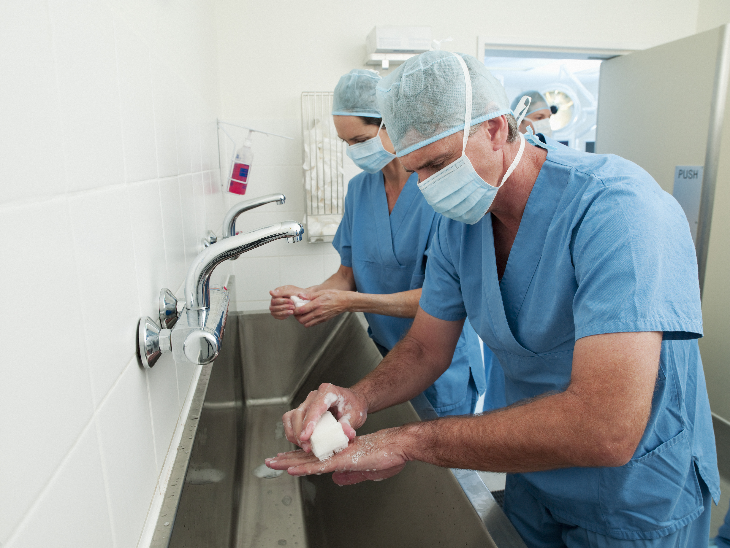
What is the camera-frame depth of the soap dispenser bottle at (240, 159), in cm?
169.5
